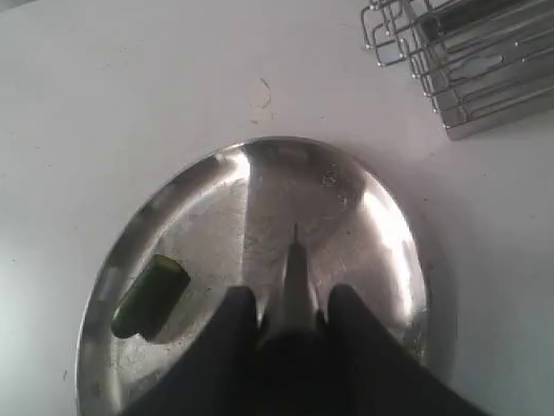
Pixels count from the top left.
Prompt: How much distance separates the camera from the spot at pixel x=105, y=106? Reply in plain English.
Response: 55.4cm, roughly.

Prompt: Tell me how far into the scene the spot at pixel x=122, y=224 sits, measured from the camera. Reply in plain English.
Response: Its depth is about 45.8cm.

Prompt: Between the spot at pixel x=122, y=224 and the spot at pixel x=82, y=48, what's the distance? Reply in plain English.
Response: Best guess: 28.8cm.

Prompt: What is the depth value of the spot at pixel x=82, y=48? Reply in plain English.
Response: Depth: 63.1cm.

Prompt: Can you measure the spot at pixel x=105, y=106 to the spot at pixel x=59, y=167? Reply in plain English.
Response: About 8.0cm, straight-line.

